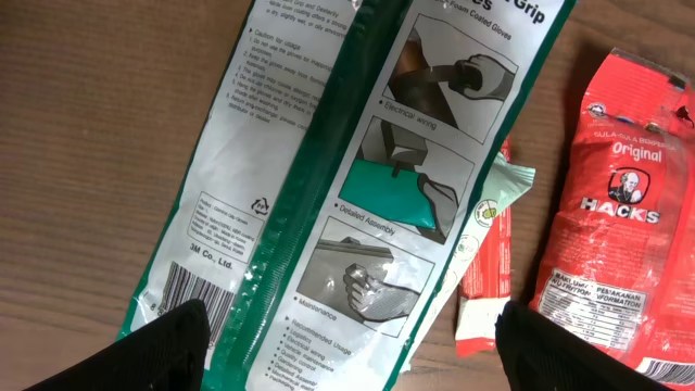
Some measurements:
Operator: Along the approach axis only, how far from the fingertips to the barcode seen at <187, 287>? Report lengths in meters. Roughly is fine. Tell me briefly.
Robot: I'd say 0.06 m.
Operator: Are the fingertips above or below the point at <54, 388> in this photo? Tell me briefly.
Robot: In the photo, the fingertips are above the point at <54, 388>.
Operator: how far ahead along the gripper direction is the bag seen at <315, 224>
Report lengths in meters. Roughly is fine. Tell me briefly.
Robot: 0.06 m.
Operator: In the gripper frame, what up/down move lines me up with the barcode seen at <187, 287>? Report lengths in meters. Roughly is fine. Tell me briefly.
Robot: The gripper should go 0.04 m down.
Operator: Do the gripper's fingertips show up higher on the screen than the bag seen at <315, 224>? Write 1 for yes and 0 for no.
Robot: 0.
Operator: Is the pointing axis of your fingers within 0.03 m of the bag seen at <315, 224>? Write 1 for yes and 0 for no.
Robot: 1
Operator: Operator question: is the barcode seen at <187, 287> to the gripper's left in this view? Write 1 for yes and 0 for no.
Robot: 1
